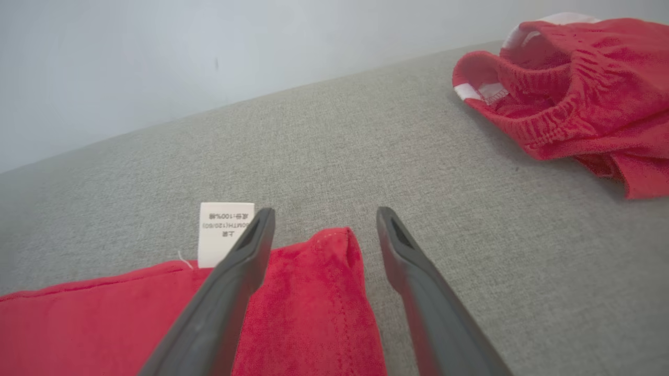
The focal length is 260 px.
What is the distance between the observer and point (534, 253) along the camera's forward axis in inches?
4.53

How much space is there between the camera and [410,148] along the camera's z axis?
0.17 metres

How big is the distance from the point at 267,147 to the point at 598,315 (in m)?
0.20

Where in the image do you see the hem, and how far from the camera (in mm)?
[319,271], 130 mm

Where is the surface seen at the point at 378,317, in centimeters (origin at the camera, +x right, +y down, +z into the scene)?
(2.0, 4.8, 11.1)

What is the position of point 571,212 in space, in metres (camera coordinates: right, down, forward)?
(0.120, 0.003, 0.125)

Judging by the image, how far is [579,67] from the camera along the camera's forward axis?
12.1 centimetres

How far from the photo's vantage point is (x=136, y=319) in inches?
4.96

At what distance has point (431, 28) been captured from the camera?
388 millimetres

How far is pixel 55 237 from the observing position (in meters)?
0.16

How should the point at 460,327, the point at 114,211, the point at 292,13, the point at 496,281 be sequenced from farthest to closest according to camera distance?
the point at 292,13 > the point at 114,211 > the point at 496,281 > the point at 460,327

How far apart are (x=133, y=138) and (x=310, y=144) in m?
0.18

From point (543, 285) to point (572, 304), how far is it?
1.2cm

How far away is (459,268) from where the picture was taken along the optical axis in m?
0.12

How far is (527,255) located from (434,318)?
0.08 metres

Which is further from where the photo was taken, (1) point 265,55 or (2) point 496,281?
(1) point 265,55

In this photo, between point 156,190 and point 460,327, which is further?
point 156,190

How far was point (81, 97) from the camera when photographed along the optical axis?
1.261 ft
